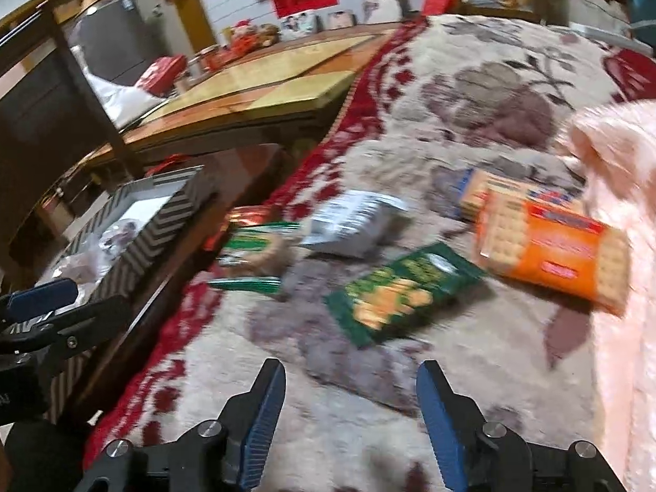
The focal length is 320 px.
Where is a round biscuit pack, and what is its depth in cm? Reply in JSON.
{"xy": [253, 248], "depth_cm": 23.9}
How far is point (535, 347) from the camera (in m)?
0.17
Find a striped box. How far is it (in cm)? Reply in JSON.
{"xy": [158, 226], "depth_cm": 28.8}
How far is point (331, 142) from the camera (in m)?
0.40
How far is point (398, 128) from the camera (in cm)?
38.0
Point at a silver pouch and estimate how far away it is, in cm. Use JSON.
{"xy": [353, 221], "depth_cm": 22.6}
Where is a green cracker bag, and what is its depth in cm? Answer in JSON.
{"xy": [401, 292], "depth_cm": 19.5}
